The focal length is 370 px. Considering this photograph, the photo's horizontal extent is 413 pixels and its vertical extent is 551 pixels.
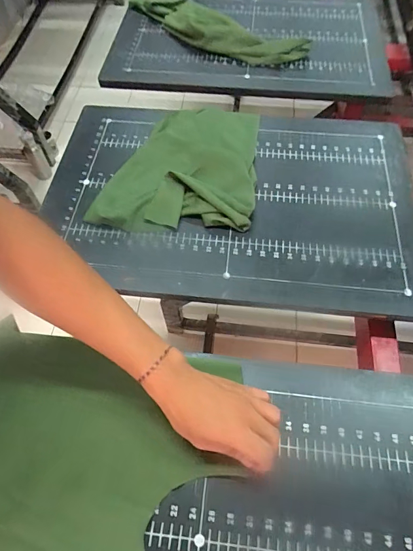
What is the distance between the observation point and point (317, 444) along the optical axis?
42.0 cm

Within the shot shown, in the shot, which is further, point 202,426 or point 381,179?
point 381,179

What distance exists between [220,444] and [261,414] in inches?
2.06

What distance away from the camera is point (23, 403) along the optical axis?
44.7cm

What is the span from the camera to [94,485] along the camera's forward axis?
407 mm

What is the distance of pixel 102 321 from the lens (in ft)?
1.214

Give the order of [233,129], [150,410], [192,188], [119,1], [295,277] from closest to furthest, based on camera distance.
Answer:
[150,410] < [295,277] < [192,188] < [233,129] < [119,1]

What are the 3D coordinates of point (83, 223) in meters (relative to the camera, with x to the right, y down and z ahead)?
(-0.192, -0.080, 0.578)

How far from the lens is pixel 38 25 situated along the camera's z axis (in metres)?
2.235

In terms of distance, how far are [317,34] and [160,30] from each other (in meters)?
0.344

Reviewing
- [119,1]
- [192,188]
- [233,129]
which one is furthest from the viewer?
[119,1]

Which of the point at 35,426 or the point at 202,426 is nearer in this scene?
the point at 202,426

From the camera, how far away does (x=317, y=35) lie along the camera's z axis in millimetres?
807

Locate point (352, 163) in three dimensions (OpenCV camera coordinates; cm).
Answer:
(25.0, -19.2, 64.4)

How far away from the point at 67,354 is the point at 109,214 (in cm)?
22.3

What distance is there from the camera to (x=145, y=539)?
0.376 metres

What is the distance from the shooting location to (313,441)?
42.1 centimetres

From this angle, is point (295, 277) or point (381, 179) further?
point (381, 179)

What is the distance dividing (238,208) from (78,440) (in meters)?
0.380

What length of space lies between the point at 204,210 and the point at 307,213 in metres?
0.165

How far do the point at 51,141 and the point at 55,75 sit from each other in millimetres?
764

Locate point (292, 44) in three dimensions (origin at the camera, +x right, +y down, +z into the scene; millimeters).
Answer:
(177, -475, 779)

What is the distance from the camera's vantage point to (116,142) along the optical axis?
669 millimetres
